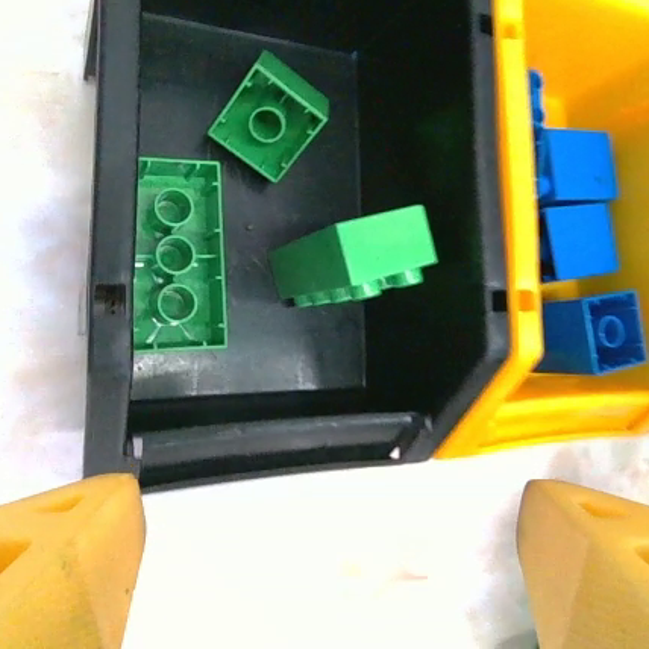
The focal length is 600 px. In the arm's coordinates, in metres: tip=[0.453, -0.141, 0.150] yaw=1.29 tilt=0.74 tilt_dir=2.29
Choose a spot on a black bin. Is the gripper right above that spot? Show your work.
Black bin: at (375, 8)
Where the gripper would land: (191, 445)
Gap right in the picture ≈ 0.063 m
Gap up in the picture ≈ 0.159 m
Picture right, in the arm's axes = (cos(yaw), sin(yaw)) = (cos(1.29), sin(1.29)) = (0.277, 0.961)
Picture up, in the arm's axes = (-sin(yaw), cos(yaw)) = (-0.961, 0.277)
Move = gap right × picture right + gap up × picture up = 0.063 × (0.277, 0.961) + 0.159 × (-0.961, 0.277) = (-0.135, 0.105) m
Target = tip + move = (0.453, -0.141) + (-0.135, 0.105) = (0.318, -0.036) m
Length of the move = √((-0.135)² + 0.105²) = 0.171 m
Lined up (within 0.02 m)? 0.171 ≥ 0.02, so no
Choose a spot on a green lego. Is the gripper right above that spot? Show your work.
Green lego: at (358, 258)
Where the gripper would land: (191, 445)
Gap right in the picture ≈ 0.041 m
Gap up in the picture ≈ 0.056 m
Picture right, in the arm's axes = (cos(yaw), sin(yaw)) = (cos(1.29), sin(1.29)) = (0.277, 0.961)
Picture up, in the arm's axes = (-sin(yaw), cos(yaw)) = (-0.961, 0.277)
Move = gap right × picture right + gap up × picture up = 0.041 × (0.277, 0.961) + 0.056 × (-0.961, 0.277) = (-0.042, 0.055) m
Target = tip + move = (0.453, -0.141) + (-0.042, 0.055) = (0.411, -0.086) m
Length of the move = √((-0.042)² + 0.055²) = 0.069 m
Lined up (within 0.02 m)? 0.069 ≥ 0.02, so no
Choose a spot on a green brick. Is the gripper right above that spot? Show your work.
Green brick: at (179, 247)
Where the gripper would land: (191, 445)
Gap right in the picture ≈ -0.002 m
Gap up in the picture ≈ 0.064 m
Picture right, in the arm's axes = (cos(yaw), sin(yaw)) = (cos(1.29), sin(1.29)) = (0.277, 0.961)
Picture up, in the arm's axes = (-sin(yaw), cos(yaw)) = (-0.961, 0.277)
Move = gap right × picture right + gap up × picture up = -0.002 × (0.277, 0.961) + 0.064 × (-0.961, 0.277) = (-0.062, 0.016) m
Target = tip + move = (0.453, -0.141) + (-0.062, 0.016) = (0.391, -0.125) m
Length of the move = √((-0.062)² + 0.016²) = 0.064 m
Lined up (within 0.02 m)? 0.064 ≥ 0.02, so no
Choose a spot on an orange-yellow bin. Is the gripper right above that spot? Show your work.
Orange-yellow bin: at (631, 58)
Where the gripper would land: (191, 445)
Gap right in the picture ≈ 0.184 m
Gap up in the picture ≈ 0.161 m
Picture right, in the arm's axes = (cos(yaw), sin(yaw)) = (cos(1.29), sin(1.29)) = (0.277, 0.961)
Picture up, in the arm's axes = (-sin(yaw), cos(yaw)) = (-0.961, 0.277)
Move = gap right × picture right + gap up × picture up = 0.184 × (0.277, 0.961) + 0.161 × (-0.961, 0.277) = (-0.104, 0.221) m
Target = tip + move = (0.453, -0.141) + (-0.104, 0.221) = (0.349, 0.080) m
Length of the move = √((-0.104)² + 0.221²) = 0.244 m
Lined up (within 0.02 m)? 0.244 ≥ 0.02, so no
